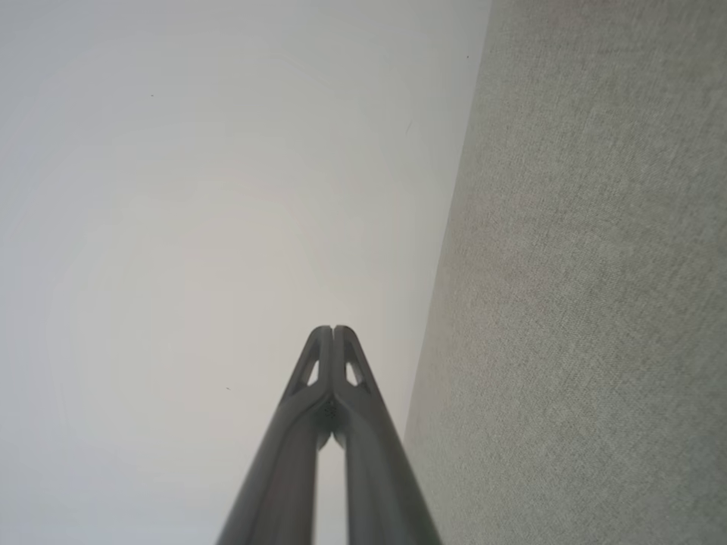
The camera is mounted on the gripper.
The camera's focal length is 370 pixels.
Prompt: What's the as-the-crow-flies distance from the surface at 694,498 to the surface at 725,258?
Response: 0.08m

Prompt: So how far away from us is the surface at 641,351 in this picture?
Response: 0.15m

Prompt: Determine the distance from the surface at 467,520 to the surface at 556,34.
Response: 0.36m

